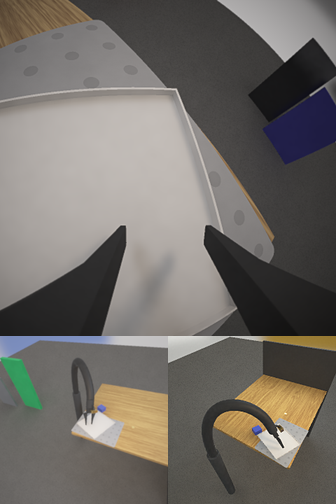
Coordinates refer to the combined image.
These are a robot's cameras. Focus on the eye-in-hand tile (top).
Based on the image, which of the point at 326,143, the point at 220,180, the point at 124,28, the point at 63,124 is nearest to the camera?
the point at 63,124

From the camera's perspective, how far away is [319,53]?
103.4 cm

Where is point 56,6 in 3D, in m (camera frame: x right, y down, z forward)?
(-0.166, -0.257, 0.184)

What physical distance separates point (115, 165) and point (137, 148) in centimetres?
2.5

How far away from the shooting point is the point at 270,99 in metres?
1.645

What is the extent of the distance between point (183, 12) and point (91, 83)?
2825 millimetres

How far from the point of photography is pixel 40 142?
124 mm

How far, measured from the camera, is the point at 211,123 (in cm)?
140.8

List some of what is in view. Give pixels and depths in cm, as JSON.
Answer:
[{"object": "tray", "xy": [68, 199], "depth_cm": 12.2}]

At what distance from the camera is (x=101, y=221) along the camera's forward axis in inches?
5.01

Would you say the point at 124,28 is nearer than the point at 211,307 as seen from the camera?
No

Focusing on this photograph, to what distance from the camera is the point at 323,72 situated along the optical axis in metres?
1.107

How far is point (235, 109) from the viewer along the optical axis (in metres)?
1.607

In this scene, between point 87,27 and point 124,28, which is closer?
point 87,27

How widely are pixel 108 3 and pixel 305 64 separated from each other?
83.15 inches

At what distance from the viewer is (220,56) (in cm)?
187.8

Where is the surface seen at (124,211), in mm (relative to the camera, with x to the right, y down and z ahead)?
(-32, 33, 136)

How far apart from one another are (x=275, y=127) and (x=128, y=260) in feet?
6.035
